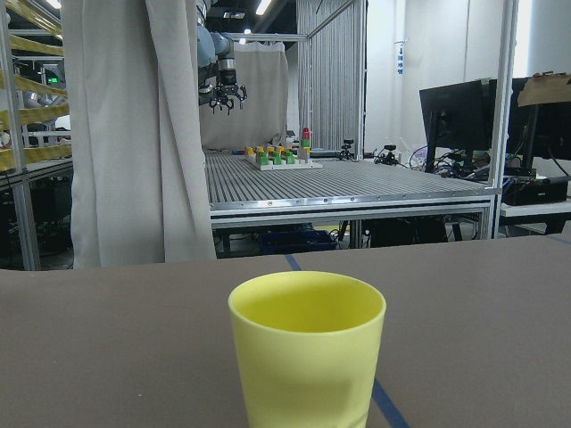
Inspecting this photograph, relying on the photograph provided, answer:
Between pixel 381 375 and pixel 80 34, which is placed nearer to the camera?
pixel 381 375

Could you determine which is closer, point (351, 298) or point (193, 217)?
point (351, 298)

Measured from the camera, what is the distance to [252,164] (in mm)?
2153

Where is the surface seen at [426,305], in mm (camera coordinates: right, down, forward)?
(135, 85, 398)

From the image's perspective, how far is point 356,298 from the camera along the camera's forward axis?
0.23m

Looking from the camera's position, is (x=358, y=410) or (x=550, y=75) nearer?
(x=358, y=410)

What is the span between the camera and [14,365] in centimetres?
31.1

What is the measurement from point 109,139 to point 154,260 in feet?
1.06

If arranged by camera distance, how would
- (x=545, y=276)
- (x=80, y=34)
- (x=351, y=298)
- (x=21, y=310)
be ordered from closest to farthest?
(x=351, y=298)
(x=21, y=310)
(x=545, y=276)
(x=80, y=34)

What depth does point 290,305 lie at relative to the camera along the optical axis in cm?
24.7

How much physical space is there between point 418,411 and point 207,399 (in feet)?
0.43

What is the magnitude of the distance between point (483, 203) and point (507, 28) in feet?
1.65

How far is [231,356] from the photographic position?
31.9 cm

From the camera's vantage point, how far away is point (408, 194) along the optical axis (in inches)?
47.50

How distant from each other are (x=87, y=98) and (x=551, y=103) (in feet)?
5.14

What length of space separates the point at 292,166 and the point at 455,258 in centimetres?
145.5

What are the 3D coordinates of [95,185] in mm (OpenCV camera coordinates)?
(-467, -75, 1016)

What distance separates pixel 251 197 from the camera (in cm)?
119.3

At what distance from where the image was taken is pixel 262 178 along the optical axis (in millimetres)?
1582

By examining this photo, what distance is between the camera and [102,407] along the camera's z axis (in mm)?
262

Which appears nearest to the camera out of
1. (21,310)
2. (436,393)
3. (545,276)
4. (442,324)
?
(436,393)

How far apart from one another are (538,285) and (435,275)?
0.10 meters

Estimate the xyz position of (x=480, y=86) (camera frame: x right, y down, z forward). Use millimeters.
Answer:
(851, -571, 1815)
